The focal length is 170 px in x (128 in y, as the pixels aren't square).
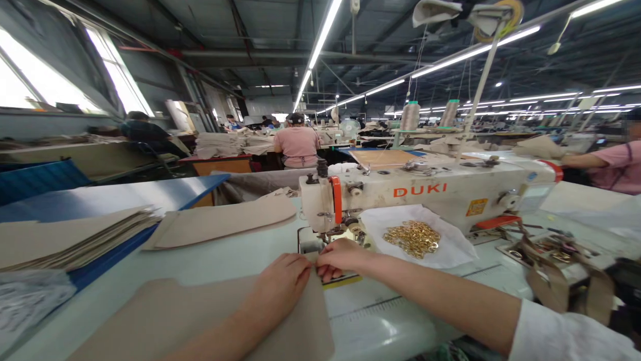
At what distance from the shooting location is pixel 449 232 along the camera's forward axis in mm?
322

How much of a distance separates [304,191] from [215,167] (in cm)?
172.9

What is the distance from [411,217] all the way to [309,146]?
1.35 metres

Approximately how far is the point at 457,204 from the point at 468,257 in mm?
129

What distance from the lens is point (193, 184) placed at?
272.5cm

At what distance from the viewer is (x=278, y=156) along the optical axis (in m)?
2.12

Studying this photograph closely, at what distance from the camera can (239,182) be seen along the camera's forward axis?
1090 mm

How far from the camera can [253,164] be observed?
1.71 meters

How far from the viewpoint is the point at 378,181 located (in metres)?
0.26

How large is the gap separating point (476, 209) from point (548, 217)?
0.33 m

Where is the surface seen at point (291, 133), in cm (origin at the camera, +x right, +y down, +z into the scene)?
(-25.6, -57.3, 158.3)

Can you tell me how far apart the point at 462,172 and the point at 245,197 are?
116.7 centimetres

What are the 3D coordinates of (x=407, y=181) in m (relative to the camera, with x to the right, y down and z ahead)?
(0.145, 0.002, 0.259)

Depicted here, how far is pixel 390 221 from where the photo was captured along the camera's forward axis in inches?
16.95

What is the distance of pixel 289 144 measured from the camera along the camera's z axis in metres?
1.60

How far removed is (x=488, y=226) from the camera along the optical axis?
30.7 centimetres

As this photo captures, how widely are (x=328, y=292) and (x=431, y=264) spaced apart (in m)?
0.19

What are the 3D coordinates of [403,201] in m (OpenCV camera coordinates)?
(0.147, 0.048, 0.273)
